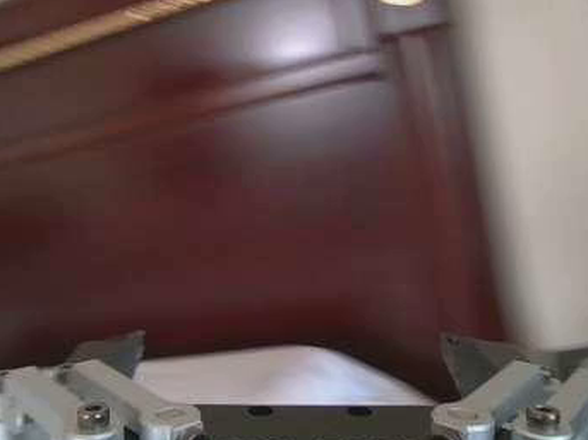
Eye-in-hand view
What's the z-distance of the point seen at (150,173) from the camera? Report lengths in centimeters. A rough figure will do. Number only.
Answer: 91
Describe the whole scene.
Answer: A blurry view shows a dark reddish-brown panelled surface, with a gold-coloured strip at the upper left and a pale beige surface on the right. Something white lies along the bottom, behind the metal parts of a gripper.
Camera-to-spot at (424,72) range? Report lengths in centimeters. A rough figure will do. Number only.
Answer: 78
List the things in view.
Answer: A dark reddish-brown panelled surface, a gold-coloured strip, a pale beige surface, something white and a metal gripper are in view.
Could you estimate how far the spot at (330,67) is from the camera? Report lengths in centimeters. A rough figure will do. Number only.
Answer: 81
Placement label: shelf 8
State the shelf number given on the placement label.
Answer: Shelf 8
